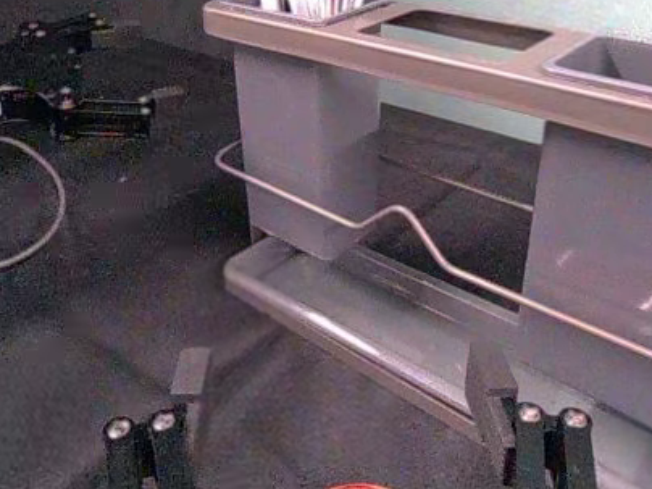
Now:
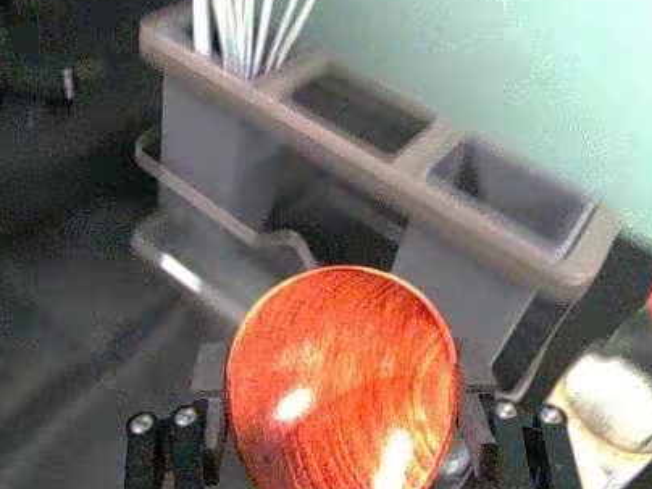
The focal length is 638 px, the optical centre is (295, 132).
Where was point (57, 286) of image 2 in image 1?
[143, 328]
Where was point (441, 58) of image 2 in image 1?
hidden
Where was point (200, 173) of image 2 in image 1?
[286, 165]
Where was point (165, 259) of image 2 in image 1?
[262, 287]
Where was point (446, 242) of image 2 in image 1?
[600, 153]
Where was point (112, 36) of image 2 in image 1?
[199, 100]
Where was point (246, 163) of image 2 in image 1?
[335, 140]
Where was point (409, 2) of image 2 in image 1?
hidden
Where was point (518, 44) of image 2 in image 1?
hidden
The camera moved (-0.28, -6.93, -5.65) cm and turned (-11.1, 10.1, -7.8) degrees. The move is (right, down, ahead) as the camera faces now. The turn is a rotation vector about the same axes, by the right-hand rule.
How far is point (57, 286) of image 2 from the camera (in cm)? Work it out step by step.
Same point in image 1: (143, 328)
Lens distortion: small
Corrected for the turn = (143, 328) rotated by (11.1, -10.1, 7.8) degrees = (8, 176)
Disparity in y = 176 − 286 = -110 px
Pixels from centre = 176 − 132 = 44 px
Depth = (focal length × move down − pixels from centre × move ahead) / disparity = (638 × (-6.93) − 44 × (-5.65)) / (-110) = (-4421.34 − (-248.6)) / (-110) = -4172.74 / (-110) = 37.9 cm
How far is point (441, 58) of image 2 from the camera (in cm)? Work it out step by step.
Same point in image 1: hidden, so can't triangulate
Estimated depth ≈ 87.7 cm
